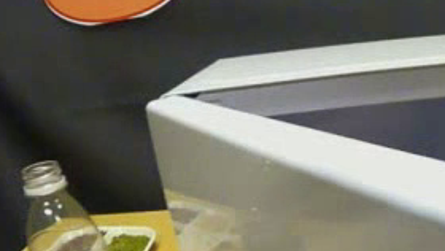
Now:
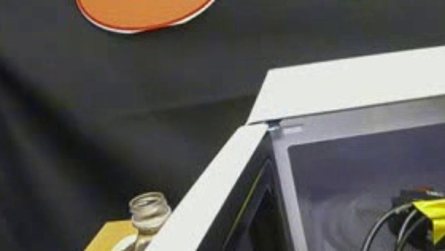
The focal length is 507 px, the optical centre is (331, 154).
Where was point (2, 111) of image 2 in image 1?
out of view
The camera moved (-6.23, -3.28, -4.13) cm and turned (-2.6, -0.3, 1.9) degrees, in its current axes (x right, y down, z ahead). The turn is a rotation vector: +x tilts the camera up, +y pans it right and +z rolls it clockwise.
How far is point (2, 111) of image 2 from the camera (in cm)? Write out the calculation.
Match in image 1: out of view, so can't triangulate
Depth by eye ≈ 74.2 cm
